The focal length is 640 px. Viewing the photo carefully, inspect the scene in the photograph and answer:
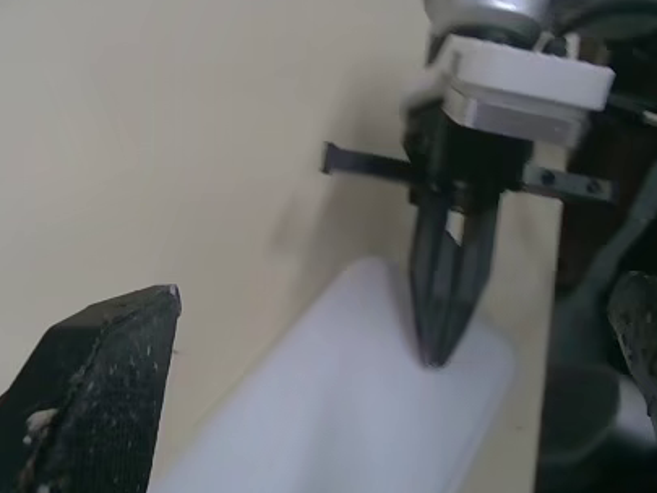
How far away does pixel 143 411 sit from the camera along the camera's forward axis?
0.09m

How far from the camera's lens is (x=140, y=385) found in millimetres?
83

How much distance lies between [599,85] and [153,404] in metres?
0.20

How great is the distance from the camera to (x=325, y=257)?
31.6 cm

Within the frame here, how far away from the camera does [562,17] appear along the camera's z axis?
0.27m

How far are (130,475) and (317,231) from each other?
0.822ft

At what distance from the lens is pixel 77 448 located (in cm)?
6.5

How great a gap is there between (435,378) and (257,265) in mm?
99

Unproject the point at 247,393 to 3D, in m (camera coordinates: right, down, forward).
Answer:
(-0.033, 0.061, 0.266)

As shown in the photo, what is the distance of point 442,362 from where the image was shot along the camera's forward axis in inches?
11.26

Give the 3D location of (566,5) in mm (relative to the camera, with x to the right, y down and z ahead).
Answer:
(101, -102, 265)

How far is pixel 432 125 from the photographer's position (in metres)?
0.27

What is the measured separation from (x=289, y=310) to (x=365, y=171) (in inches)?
2.87

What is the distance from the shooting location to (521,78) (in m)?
0.22

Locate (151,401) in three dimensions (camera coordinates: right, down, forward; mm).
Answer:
(-24, 21, 88)

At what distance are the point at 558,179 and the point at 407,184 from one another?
6.9 cm

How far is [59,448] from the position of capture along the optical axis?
0.06 m
